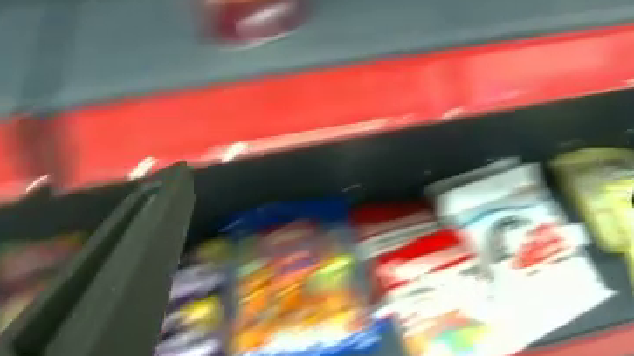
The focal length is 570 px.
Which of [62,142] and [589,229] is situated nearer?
[62,142]

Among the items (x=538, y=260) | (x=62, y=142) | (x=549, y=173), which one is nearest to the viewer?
(x=62, y=142)

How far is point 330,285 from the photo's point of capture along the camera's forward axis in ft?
2.24

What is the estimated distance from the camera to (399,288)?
0.67m

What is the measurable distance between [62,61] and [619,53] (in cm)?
34.7

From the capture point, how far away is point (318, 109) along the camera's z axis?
33.6 centimetres

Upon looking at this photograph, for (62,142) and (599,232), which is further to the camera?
(599,232)

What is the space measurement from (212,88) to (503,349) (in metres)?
0.48

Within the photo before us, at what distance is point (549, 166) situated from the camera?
0.85m

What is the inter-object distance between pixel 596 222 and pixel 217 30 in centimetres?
60.8

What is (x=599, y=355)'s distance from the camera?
0.65m

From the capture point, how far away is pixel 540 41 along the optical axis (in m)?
0.34

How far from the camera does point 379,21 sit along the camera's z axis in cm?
36.8

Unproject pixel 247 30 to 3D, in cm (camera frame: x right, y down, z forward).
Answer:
(-4.1, -8.9, 35.6)

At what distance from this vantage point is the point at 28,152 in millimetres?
328

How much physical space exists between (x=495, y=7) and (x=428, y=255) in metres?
0.38

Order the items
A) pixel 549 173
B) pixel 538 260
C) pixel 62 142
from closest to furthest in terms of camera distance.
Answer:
pixel 62 142
pixel 538 260
pixel 549 173

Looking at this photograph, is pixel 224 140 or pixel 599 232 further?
pixel 599 232

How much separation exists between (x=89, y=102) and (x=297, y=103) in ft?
0.37

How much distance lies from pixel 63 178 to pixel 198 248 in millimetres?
440

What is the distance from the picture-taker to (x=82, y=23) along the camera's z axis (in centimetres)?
40.3

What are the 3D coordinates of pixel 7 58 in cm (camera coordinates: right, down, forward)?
(-18.9, -7.3, 37.5)

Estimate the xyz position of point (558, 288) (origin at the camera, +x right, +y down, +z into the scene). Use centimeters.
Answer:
(29.5, 13.6, 65.8)
